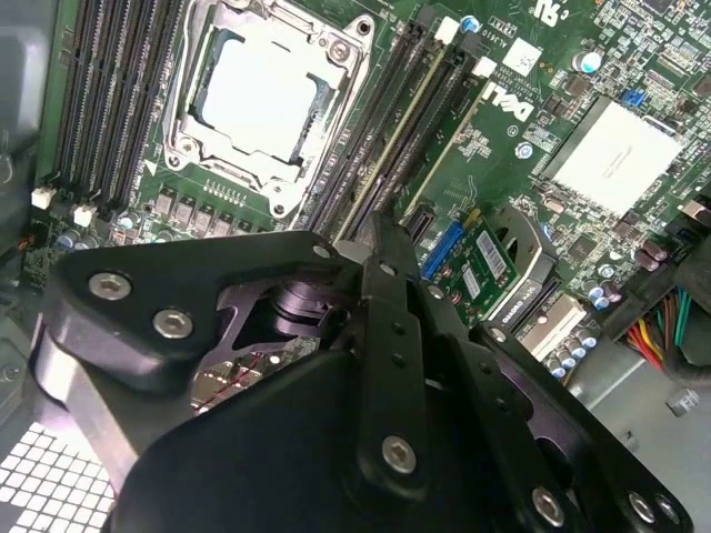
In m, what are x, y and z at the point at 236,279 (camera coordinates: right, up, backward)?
(-0.024, -0.003, -0.090)

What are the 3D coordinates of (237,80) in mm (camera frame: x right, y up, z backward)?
(-51, 80, -191)

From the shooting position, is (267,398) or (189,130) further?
(189,130)

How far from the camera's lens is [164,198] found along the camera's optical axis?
220mm

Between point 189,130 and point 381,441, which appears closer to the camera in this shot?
point 381,441

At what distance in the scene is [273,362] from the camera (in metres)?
0.270

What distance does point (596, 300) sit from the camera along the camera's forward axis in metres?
0.245

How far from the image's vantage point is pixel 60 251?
245 mm

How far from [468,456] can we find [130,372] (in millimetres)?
58

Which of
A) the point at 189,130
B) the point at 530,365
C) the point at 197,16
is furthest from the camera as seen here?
the point at 189,130

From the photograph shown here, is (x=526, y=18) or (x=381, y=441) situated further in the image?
(x=526, y=18)

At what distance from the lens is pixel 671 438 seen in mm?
210

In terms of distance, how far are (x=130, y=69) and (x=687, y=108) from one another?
9.89 inches

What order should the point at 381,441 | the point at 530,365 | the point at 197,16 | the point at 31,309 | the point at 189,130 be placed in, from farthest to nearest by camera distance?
the point at 31,309
the point at 189,130
the point at 197,16
the point at 530,365
the point at 381,441

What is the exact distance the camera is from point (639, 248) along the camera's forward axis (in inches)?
9.30

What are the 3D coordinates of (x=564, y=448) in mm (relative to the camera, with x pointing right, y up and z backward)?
(47, -41, -96)

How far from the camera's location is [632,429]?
23.0cm

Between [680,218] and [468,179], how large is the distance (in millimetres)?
114

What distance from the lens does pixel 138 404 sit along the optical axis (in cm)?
6.6

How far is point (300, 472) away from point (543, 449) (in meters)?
0.065

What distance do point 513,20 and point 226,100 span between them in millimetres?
128

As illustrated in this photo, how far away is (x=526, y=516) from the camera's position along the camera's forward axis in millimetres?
62

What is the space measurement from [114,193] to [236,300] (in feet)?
0.544
